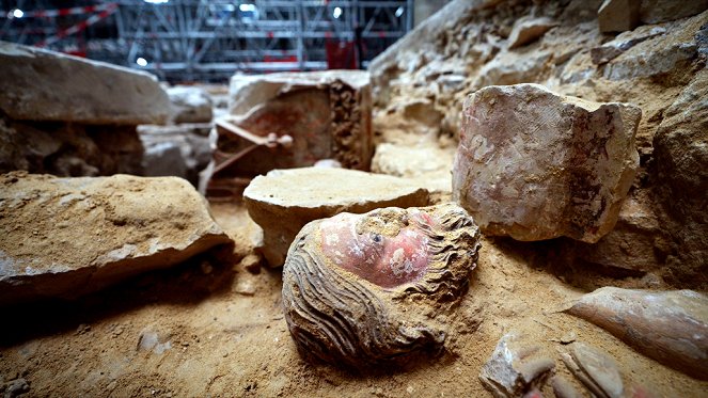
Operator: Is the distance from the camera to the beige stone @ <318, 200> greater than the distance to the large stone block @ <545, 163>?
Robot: Yes
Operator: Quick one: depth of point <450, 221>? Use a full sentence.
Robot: Point <450, 221> is at a depth of 60.1 cm.
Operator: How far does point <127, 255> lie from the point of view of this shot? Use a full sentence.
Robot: Point <127, 255> appears at a camera distance of 66.5 cm.
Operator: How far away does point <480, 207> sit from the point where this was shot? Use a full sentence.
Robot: The distance from the camera to point <480, 207> is 66.9 cm.
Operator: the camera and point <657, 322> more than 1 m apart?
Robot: No
